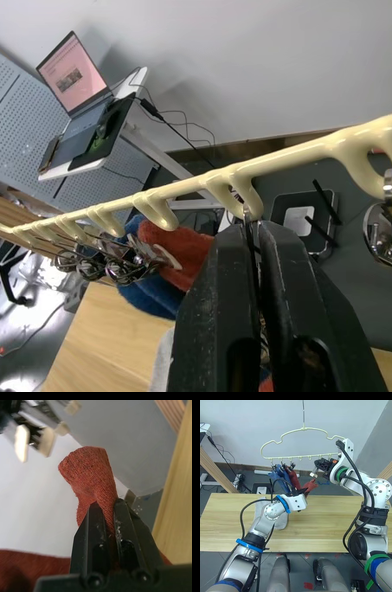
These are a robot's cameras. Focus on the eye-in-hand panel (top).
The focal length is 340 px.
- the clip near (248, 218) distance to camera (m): 0.096
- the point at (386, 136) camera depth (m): 0.066
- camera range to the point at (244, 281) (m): 0.068
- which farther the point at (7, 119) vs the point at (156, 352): point at (7, 119)
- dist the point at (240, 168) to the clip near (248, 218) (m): 0.015
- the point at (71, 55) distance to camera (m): 1.191
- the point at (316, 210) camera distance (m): 1.047
